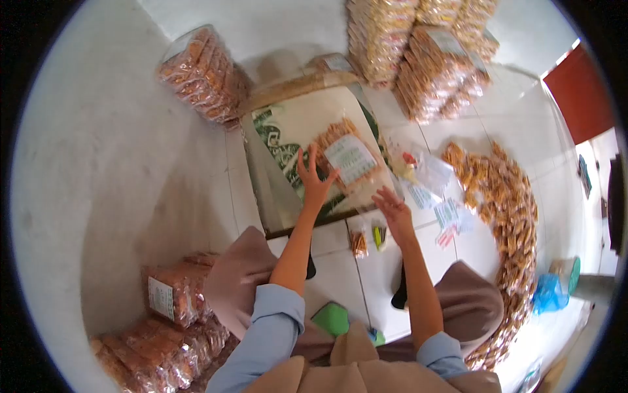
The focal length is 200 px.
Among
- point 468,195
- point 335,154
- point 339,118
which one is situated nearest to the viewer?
point 335,154

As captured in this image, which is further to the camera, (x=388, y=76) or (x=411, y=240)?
(x=388, y=76)

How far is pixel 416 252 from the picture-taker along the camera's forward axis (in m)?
0.37

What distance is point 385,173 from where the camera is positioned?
499mm

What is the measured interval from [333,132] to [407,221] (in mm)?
282

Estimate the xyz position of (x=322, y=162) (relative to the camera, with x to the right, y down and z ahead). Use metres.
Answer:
(0.014, -0.104, 0.501)

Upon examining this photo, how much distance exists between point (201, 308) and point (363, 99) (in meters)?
0.75

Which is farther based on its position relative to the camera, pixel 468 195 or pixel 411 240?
pixel 468 195

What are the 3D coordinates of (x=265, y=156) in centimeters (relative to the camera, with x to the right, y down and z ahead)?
(-14.5, -13.4, 54.4)

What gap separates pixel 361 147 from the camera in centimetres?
46.6

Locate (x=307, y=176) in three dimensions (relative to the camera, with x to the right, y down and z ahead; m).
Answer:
(-0.022, -0.065, 0.467)

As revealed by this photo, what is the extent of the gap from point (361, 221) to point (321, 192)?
0.28m

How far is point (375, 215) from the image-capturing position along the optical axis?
0.67 metres

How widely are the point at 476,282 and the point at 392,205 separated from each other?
308 mm

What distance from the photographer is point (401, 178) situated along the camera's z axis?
682 mm

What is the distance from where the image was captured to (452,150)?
2.138 ft

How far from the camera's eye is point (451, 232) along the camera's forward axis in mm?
643

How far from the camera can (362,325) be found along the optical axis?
0.44 metres

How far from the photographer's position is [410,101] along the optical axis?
610 millimetres

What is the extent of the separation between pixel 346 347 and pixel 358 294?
30.0 centimetres

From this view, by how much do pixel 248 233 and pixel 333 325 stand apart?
351 mm

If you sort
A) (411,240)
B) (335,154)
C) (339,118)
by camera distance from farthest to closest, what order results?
(339,118), (335,154), (411,240)
